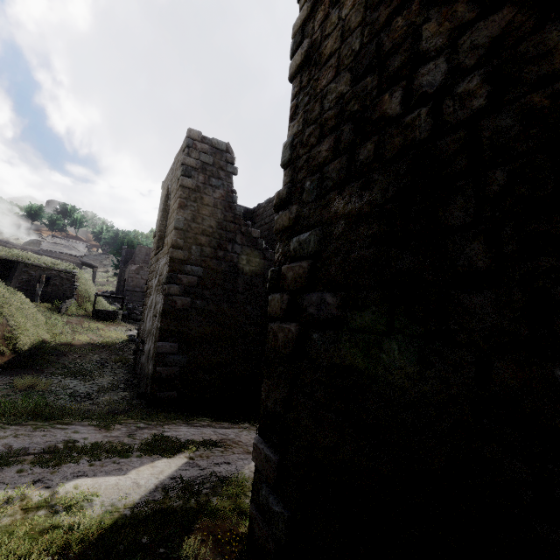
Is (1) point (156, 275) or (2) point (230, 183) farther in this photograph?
(1) point (156, 275)

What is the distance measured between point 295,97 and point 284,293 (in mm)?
3348

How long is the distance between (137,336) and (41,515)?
456 inches

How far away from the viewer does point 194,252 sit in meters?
10.8

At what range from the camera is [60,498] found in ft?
14.1

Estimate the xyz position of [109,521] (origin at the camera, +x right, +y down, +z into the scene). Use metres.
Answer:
(-2.52, 3.56, 4.14)

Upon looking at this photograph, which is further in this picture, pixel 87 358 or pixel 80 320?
pixel 80 320

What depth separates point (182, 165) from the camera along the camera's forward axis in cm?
1075

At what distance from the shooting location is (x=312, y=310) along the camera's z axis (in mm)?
3420

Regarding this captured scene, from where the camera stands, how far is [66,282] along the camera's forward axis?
2223 cm

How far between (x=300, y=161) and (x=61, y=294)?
25.1 meters

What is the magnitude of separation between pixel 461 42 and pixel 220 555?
652cm

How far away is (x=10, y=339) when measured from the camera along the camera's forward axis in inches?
445

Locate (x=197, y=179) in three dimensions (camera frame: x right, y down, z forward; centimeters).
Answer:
(-326, -396, 1105)

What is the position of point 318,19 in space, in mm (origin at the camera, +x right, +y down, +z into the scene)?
(612, -4089, 4398)

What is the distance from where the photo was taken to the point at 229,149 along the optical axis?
11828 mm

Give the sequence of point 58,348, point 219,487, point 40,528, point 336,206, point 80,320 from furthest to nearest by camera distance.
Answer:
point 80,320
point 58,348
point 219,487
point 40,528
point 336,206

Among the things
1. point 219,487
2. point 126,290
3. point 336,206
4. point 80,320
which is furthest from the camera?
point 126,290

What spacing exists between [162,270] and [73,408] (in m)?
5.32

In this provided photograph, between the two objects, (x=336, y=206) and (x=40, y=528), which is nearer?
(x=336, y=206)

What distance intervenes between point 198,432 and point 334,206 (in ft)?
24.2

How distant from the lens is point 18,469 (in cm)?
478

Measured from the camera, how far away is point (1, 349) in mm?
10789
